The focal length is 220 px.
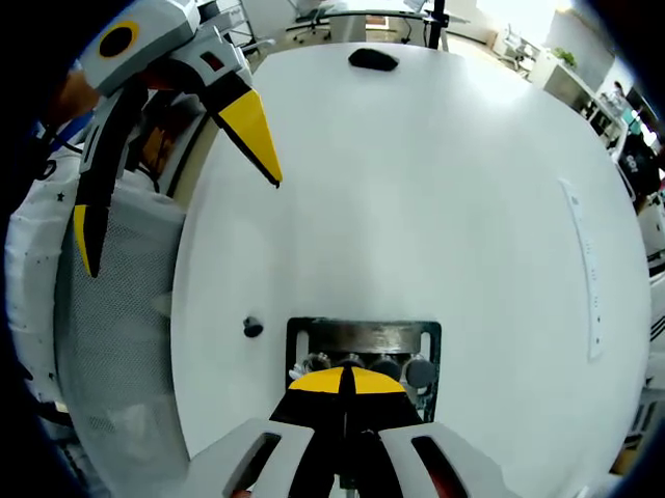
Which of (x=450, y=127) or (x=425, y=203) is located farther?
(x=450, y=127)

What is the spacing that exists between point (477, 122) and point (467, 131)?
4.2cm

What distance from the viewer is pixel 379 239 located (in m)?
0.209

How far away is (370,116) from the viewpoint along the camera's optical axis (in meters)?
0.252

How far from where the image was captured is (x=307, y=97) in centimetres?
27.4

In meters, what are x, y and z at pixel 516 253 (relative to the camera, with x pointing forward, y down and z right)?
(0.195, -0.015, 0.198)

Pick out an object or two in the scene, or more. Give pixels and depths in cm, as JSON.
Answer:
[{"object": "vise", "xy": [364, 334], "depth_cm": 14.7}, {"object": "dark stopper", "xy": [419, 370], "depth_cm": 11.9}]

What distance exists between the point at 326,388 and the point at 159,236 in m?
0.281

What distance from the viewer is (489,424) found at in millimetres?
153

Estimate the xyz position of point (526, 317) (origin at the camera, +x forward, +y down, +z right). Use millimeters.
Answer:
(177, 57, 202)

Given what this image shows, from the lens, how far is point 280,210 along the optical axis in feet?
0.736

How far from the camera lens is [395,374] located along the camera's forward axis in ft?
0.393

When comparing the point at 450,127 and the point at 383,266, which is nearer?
the point at 383,266

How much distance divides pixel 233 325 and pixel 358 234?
0.155 metres

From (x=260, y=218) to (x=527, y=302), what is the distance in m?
0.312

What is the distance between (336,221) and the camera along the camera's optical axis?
216 mm

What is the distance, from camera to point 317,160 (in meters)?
0.237
